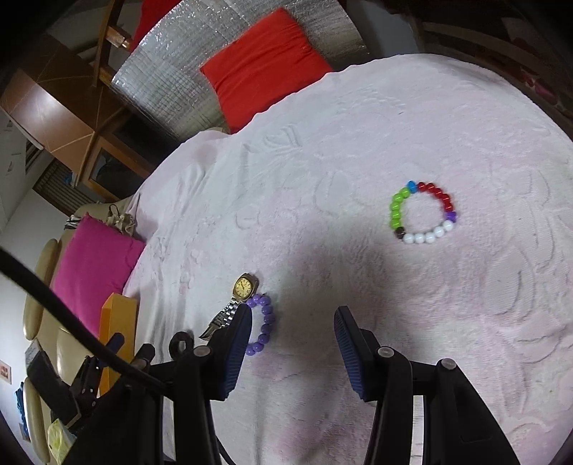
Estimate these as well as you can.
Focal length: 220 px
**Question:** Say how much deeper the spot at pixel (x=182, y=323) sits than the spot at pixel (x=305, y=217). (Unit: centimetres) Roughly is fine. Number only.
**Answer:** 5

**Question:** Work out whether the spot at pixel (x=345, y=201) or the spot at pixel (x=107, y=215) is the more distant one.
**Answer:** spot at pixel (x=107, y=215)

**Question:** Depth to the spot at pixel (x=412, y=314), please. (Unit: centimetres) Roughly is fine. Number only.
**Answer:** 13

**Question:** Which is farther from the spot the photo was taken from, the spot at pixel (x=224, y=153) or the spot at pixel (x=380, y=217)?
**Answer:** spot at pixel (x=224, y=153)

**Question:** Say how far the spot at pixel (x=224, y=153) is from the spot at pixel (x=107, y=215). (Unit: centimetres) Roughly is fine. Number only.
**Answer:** 75

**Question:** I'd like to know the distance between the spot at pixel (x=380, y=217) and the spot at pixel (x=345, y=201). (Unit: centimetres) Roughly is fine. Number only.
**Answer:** 4

